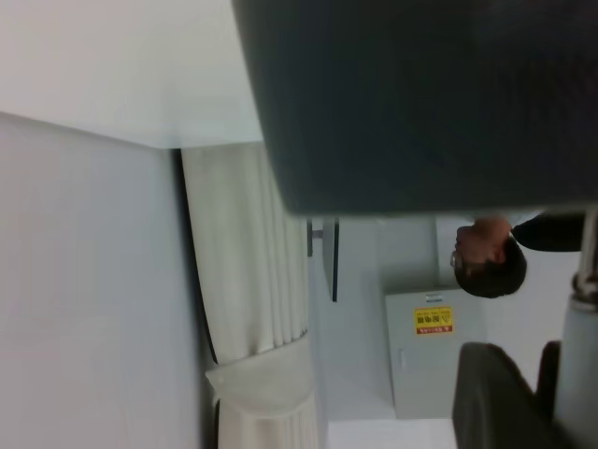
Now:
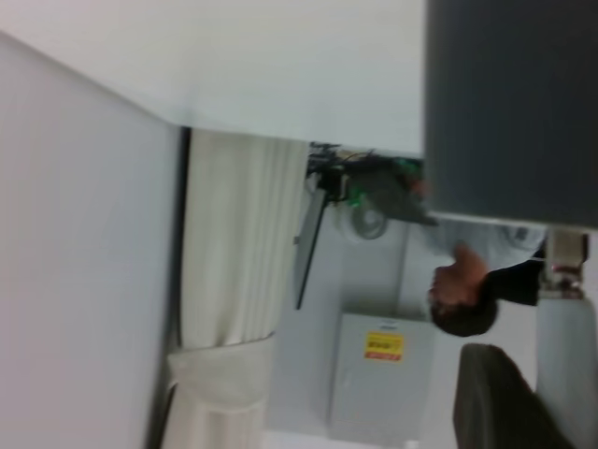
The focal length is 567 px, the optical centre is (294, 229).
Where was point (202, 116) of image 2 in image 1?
[185, 135]
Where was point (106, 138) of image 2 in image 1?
[90, 179]
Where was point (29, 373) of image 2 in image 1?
[58, 420]
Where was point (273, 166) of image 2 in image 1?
[268, 168]
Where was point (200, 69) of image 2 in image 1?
[149, 95]
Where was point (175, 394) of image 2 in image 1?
[220, 409]
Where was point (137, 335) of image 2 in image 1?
[168, 360]
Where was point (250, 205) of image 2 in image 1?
[254, 211]
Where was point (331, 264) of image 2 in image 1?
[363, 249]
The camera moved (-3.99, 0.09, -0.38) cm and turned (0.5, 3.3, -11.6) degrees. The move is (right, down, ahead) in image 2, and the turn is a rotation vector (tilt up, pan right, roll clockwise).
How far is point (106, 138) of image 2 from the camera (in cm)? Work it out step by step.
Same point in image 1: (90, 179)
Lens distortion: small
Corrected for the turn = (90, 179) rotated by (-0.5, -3.3, 11.6) degrees = (67, 139)
Parallax in x = 67 - 106 = -39 px
Pixels from centre = 67 - 294 = -227 px
Depth = (focal length * move right - pixels from centre * move ahead) / parallax = (567 * (-3.99) - (-227) * (-0.38)) / (-39) = (-2262.33 - 86.26) / (-39) = -2348.59 / (-39) = 60.2 cm
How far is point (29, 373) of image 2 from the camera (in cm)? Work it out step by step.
Same point in image 1: (58, 420)
Lens distortion: small
Corrected for the turn = (58, 420) rotated by (-0.5, -3.3, 11.6) degrees = (-17, 375)
Parallax in x = -17 - 29 = -46 px
Pixels from centre = -17 - 294 = -311 px
Depth = (focal length * move right - pixels from centre * move ahead) / parallax = (567 * (-3.99) - (-311) * (-0.38)) / (-46) = (-2262.33 - 118.18) / (-46) = -2380.51 / (-46) = 51.8 cm
